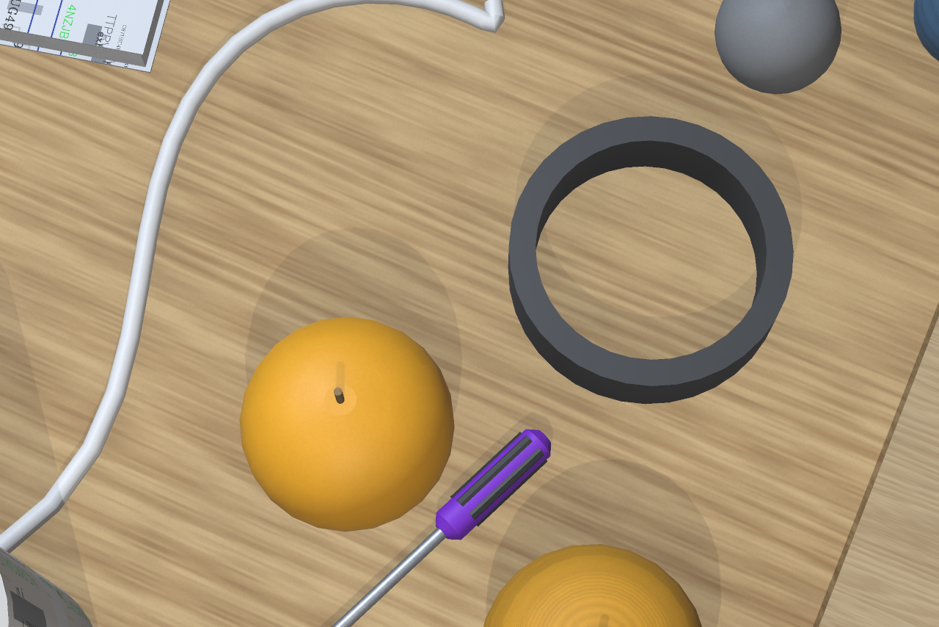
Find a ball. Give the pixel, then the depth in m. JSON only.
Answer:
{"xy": [777, 42], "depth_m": 0.630}

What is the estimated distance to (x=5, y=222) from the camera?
2.151 ft

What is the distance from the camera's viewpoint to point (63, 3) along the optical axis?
66.2cm

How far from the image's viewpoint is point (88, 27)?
25.94 inches

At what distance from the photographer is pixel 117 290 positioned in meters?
0.648

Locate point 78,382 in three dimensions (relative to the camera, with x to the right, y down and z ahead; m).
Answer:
(-0.132, 0.023, 0.639)

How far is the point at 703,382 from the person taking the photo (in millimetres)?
620

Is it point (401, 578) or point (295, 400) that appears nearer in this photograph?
point (295, 400)

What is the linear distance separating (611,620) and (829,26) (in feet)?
0.713

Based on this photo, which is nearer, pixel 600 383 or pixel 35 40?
pixel 600 383

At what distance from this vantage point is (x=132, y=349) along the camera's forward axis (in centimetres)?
63.6

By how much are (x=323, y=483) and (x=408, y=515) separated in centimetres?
5.9

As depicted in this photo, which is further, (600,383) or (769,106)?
(769,106)

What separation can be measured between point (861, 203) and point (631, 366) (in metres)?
0.108

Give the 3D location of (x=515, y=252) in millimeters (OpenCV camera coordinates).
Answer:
(15, -20, 625)

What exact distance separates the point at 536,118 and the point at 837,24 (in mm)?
107

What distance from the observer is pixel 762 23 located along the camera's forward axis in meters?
0.630

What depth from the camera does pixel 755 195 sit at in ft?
2.068
